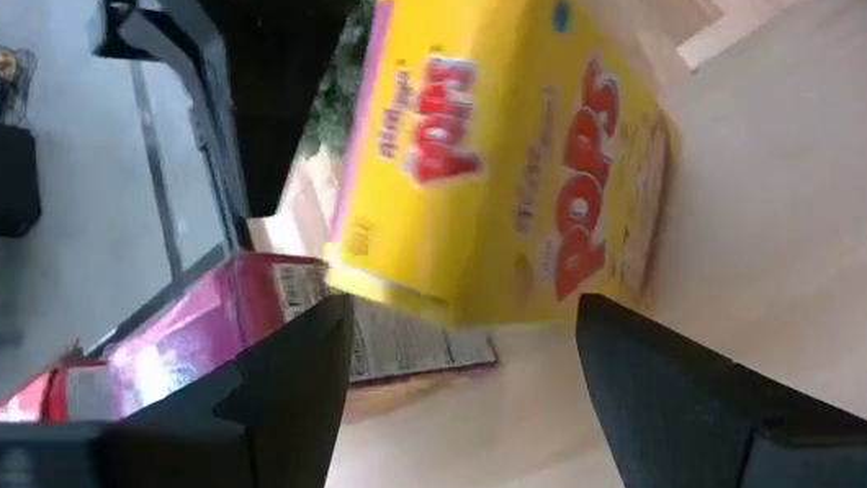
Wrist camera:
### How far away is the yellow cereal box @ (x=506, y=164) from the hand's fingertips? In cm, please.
Around 3.2 cm to the yellow cereal box @ (x=506, y=164).

